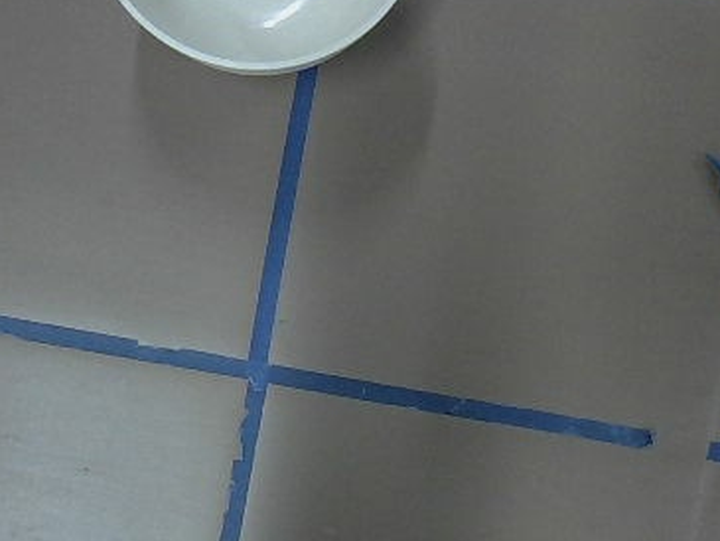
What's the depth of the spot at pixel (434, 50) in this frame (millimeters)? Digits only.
486

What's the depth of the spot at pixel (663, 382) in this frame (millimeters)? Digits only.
482

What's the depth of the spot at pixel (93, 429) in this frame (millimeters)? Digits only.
457

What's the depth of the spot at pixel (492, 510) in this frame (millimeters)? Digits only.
470

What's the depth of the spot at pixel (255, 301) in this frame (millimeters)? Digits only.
469

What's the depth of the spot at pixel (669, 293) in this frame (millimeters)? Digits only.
486

